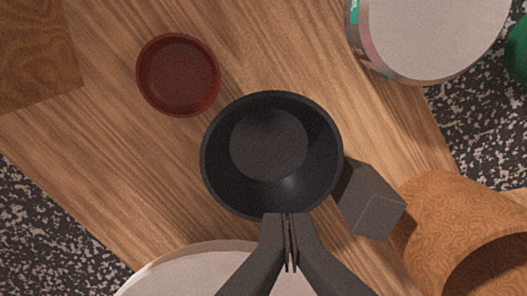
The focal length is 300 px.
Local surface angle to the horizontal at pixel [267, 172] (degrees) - 0°
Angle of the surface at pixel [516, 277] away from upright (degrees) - 2°
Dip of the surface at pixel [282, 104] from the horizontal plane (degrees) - 57°
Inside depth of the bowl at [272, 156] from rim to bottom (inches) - 1.1 inches
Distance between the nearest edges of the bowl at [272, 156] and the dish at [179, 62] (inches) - 0.5 inches
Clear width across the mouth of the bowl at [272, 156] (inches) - 3.3 inches
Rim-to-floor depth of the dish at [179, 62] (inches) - 0.4 inches
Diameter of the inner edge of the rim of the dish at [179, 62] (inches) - 1.9 inches
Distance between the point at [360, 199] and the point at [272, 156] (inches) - 2.6 inches
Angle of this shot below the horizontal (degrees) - 68°
